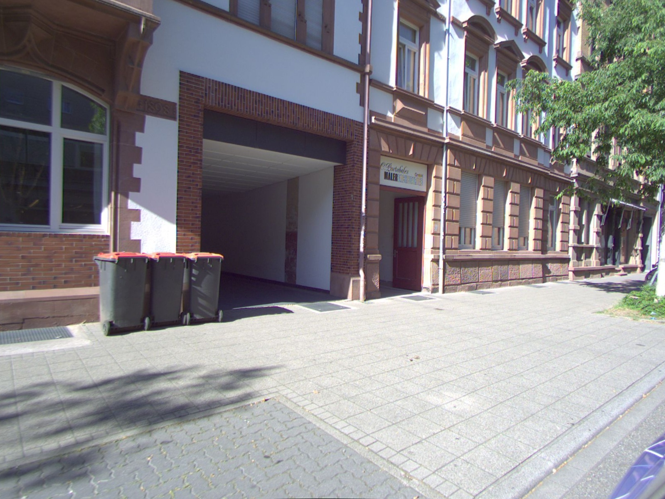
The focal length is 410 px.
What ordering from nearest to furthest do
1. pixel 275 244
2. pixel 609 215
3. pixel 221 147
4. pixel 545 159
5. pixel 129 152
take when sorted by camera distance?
pixel 129 152, pixel 221 147, pixel 275 244, pixel 545 159, pixel 609 215

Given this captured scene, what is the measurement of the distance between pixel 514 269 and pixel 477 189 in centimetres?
316

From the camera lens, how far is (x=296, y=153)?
28.9ft

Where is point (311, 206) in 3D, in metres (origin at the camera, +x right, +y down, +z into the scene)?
(-0.56, -1.11, 10.88)

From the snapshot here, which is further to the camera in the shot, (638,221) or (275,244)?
(638,221)

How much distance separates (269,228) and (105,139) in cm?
639

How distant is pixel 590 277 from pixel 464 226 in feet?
30.3

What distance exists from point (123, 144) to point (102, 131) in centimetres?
71

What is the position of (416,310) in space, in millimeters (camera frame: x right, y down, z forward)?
(1680, 1166, 8330)

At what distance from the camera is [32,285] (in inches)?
224

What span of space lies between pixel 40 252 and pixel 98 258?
2.59ft

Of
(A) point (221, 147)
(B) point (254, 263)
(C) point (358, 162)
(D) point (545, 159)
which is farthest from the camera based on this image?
(D) point (545, 159)

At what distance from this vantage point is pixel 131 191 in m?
6.40

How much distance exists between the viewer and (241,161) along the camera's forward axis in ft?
31.4

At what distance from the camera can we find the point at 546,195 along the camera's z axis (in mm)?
15870

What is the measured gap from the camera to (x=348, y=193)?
955 centimetres

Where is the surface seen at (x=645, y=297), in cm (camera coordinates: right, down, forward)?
(744, 109, 992)

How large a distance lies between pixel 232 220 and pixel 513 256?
9762 millimetres

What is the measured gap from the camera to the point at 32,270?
5.67m

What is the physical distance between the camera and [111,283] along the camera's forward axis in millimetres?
5413

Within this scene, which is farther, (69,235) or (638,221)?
(638,221)

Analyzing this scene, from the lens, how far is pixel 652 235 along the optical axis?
26417 millimetres
